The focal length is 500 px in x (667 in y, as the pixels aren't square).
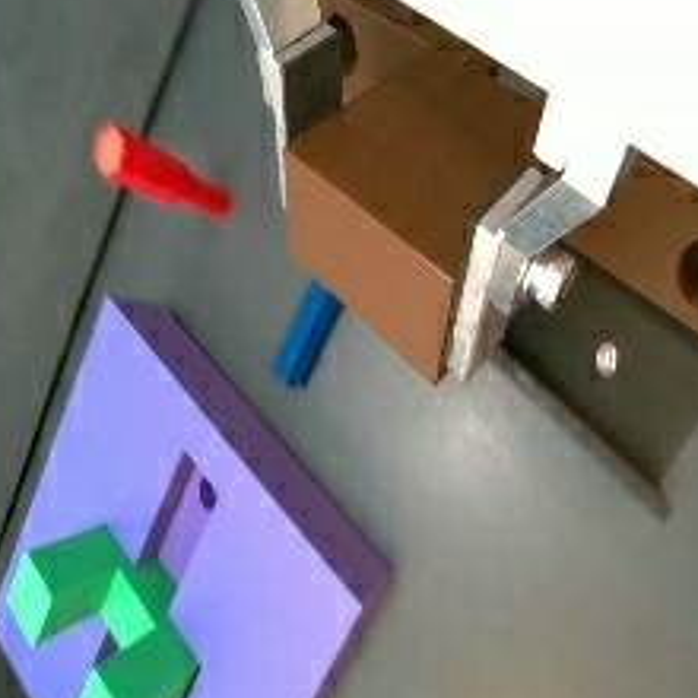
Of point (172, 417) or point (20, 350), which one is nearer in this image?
point (172, 417)

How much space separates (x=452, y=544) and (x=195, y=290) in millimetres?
231

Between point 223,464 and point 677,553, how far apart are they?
250mm

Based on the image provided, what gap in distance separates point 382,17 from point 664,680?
27.8 cm

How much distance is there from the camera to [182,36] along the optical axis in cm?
38.7

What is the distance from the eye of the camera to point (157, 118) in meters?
0.396

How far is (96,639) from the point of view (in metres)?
0.342

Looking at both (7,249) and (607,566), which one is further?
(7,249)

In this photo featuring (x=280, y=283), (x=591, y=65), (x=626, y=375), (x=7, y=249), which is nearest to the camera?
(x=591, y=65)

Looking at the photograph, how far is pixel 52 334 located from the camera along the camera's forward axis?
419 mm

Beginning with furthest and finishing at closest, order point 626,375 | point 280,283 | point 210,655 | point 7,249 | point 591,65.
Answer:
1. point 7,249
2. point 280,283
3. point 210,655
4. point 626,375
5. point 591,65

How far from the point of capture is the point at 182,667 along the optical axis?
0.975 ft

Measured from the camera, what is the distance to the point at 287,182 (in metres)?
0.155

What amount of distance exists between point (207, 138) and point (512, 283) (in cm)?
31.9

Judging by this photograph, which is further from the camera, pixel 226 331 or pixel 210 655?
pixel 226 331

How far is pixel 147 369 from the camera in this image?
0.324 meters

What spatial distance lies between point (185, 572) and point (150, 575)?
1.54 inches

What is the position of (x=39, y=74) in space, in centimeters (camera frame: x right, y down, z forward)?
(-22.4, -14.9, 35.9)

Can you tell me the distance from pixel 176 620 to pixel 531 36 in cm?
32.1

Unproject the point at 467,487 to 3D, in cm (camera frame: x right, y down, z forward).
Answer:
(7.1, 6.2, 29.3)

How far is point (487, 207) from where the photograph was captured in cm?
11.4

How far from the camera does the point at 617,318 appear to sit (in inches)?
10.13

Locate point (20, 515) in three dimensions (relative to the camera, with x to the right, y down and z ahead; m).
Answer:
(-0.305, 0.116, 0.458)
